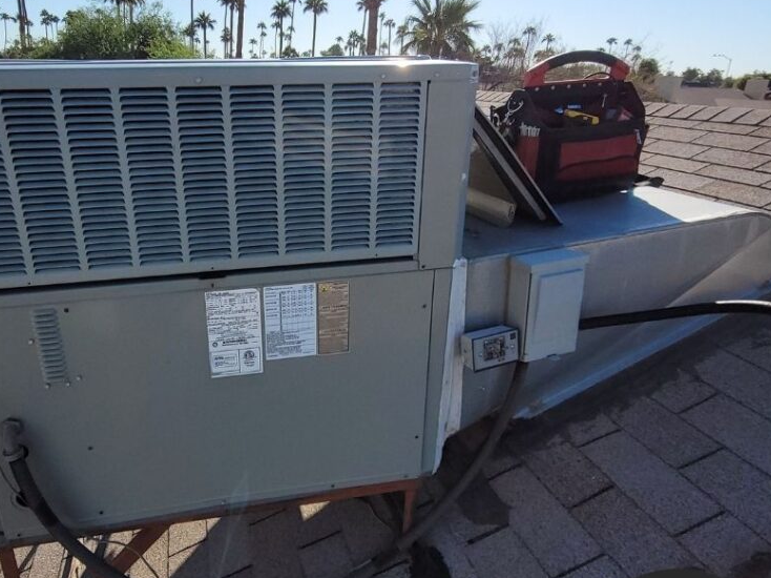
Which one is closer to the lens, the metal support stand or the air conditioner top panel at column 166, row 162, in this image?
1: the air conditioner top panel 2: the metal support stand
1
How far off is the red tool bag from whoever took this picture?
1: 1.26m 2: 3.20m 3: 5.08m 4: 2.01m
4
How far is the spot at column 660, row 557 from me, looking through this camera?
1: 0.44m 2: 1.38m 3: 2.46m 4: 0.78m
2
